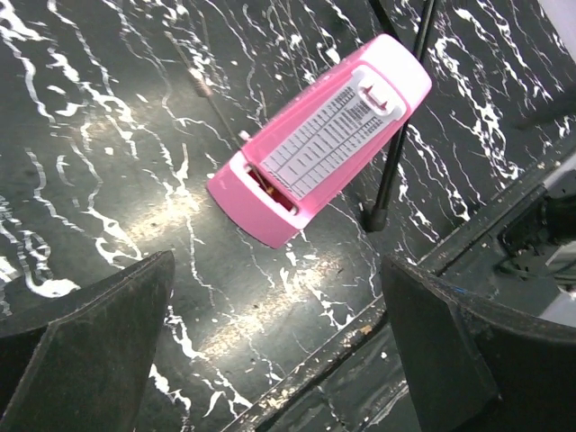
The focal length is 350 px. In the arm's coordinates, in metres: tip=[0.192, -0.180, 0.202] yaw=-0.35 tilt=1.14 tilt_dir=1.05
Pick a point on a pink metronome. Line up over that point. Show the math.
Pink metronome: pixel (274, 184)
Spot straight below the gripper: (208, 284)
Offset right in the image ~ 0.037 m
Offset up in the image ~ 0.075 m
Image right, in the arm's axes = (cos(yaw), sin(yaw)) = (cos(-0.35), sin(-0.35)) = (0.939, -0.343)
Image up, in the arm's axes = (-sin(yaw), cos(yaw)) = (0.343, 0.939)
Move = offset right * image right + offset up * image up = 0.037 * (0.939, -0.343) + 0.075 * (0.343, 0.939) = (0.060, 0.058) m
Goal = tip + move = (0.192, -0.180) + (0.060, 0.058) = (0.252, -0.122) m
Distance to move = sqrt(0.060**2 + 0.058**2) = 0.083 m
Lined up to begin with (within 0.02 m)? 0.083 >= 0.02, so no
